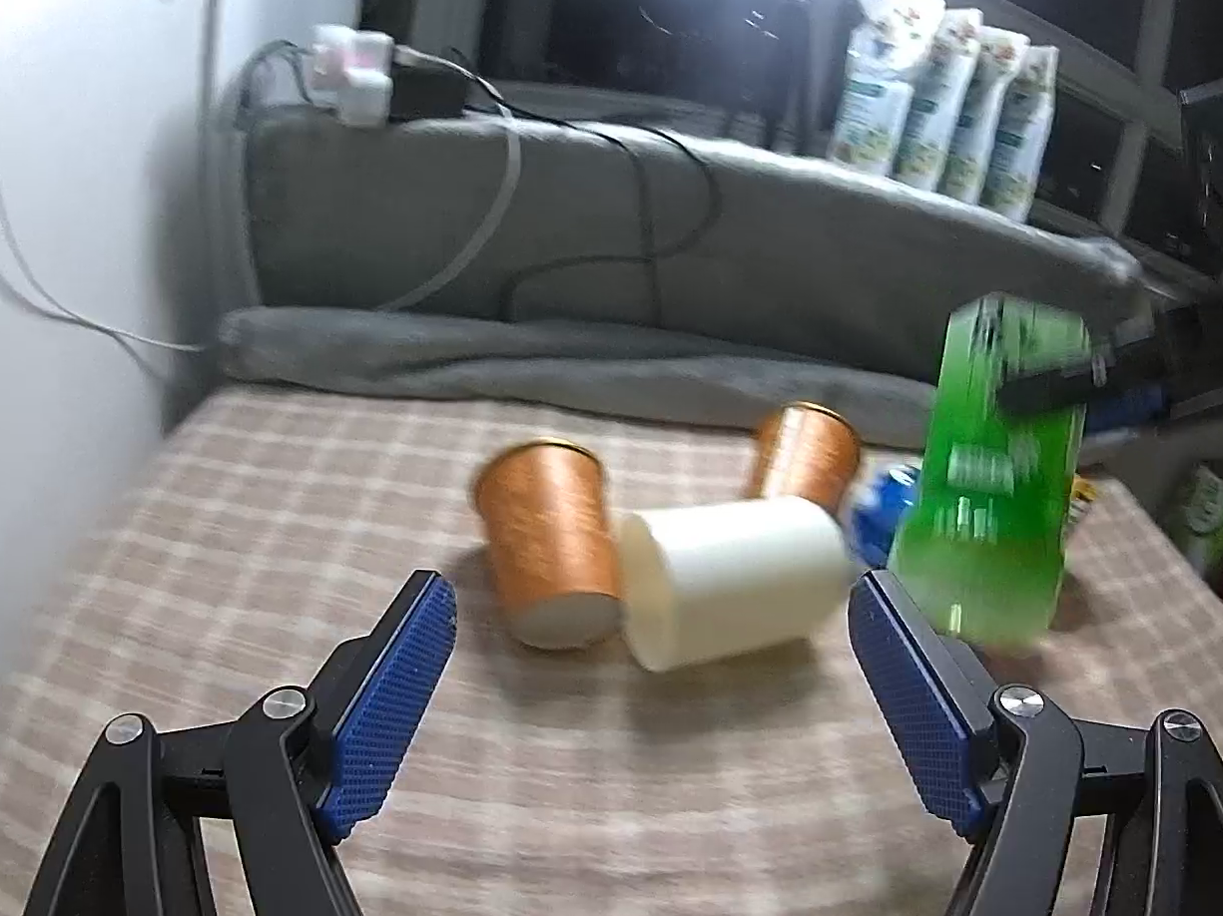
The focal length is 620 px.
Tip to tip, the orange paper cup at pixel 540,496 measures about four inches.
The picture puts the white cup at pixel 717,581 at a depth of ten inches.
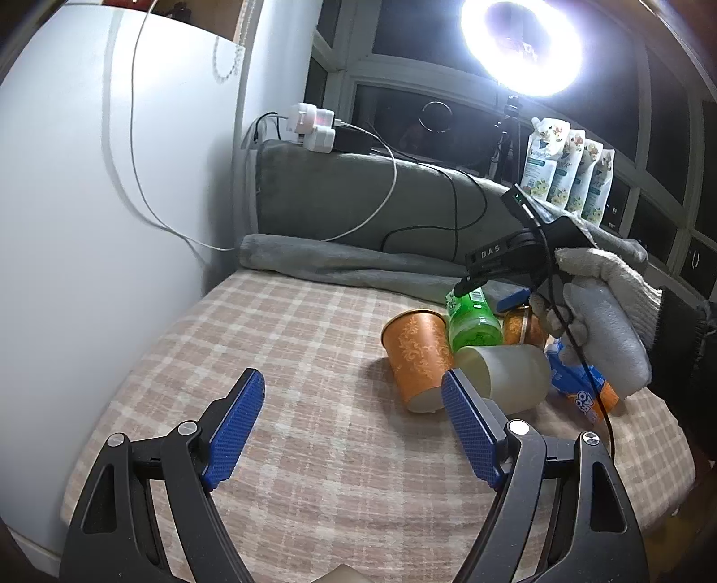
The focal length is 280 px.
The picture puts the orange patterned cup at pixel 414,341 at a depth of ten inches.
